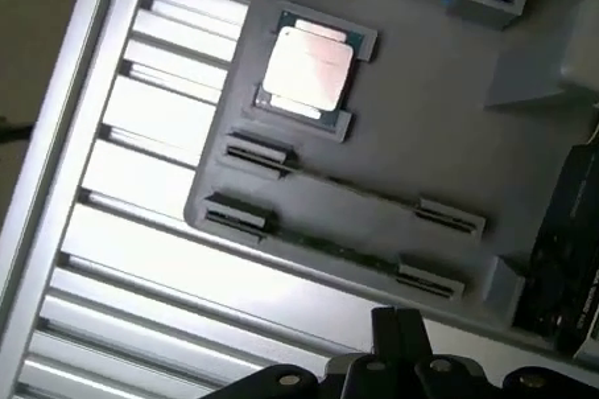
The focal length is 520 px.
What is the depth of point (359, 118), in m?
0.295
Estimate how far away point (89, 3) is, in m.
0.304
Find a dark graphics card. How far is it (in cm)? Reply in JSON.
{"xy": [595, 204], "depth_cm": 22.9}
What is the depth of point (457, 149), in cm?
29.4
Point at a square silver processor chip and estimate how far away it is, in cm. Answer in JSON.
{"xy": [308, 69], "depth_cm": 28.2}
